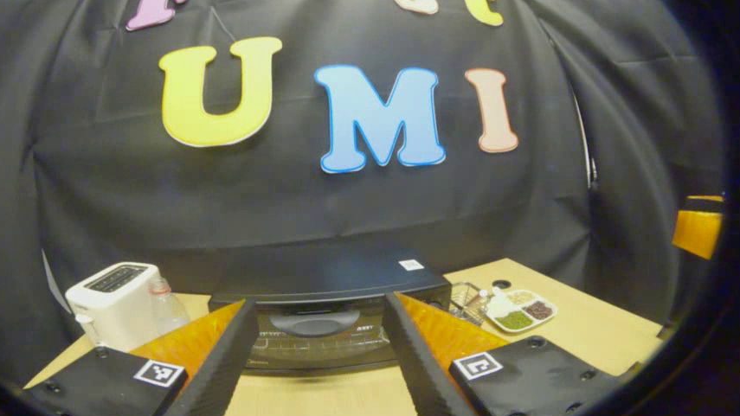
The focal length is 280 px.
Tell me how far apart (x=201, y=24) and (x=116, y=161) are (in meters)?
0.533

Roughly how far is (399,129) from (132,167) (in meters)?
0.774

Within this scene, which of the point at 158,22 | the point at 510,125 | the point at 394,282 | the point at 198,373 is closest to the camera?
the point at 198,373

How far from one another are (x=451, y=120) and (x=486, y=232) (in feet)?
1.473

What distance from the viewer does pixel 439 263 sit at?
34.84 inches

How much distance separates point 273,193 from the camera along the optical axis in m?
0.690

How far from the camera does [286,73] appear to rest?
0.641m

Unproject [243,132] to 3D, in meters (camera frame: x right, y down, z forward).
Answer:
(-0.319, -0.217, 0.629)

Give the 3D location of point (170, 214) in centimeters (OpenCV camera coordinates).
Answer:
(-53.2, 3.4, 60.7)

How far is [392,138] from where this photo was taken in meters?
0.756

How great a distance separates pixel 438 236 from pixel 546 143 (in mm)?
646

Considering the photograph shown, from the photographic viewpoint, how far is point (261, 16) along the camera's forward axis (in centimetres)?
57.9

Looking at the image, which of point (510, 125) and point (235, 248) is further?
point (510, 125)

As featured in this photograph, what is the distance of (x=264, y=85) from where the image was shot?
622mm

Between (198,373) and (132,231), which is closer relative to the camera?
(198,373)

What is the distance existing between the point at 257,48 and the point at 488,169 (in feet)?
2.758

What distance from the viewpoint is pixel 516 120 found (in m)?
0.901

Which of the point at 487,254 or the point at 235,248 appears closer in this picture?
the point at 235,248

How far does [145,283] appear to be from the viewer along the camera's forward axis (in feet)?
1.340

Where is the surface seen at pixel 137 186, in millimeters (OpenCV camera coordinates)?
(-628, -49, 559)

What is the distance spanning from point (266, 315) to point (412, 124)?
675 millimetres

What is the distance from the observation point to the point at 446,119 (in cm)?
80.4

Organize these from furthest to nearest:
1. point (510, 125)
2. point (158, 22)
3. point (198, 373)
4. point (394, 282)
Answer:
point (510, 125) → point (158, 22) → point (394, 282) → point (198, 373)
